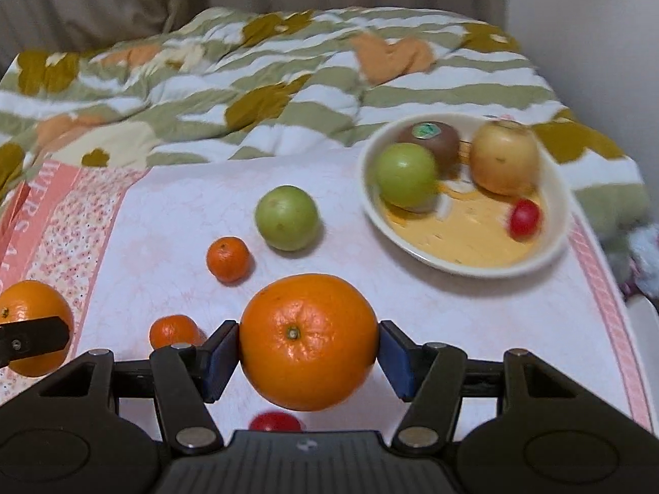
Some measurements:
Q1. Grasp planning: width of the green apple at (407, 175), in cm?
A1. 5.8 cm

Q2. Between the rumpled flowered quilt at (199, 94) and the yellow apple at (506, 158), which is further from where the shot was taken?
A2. the rumpled flowered quilt

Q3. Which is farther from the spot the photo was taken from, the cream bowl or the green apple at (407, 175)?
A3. the green apple

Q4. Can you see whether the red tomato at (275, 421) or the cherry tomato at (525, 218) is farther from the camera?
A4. the cherry tomato

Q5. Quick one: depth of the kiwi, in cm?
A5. 32.3 cm

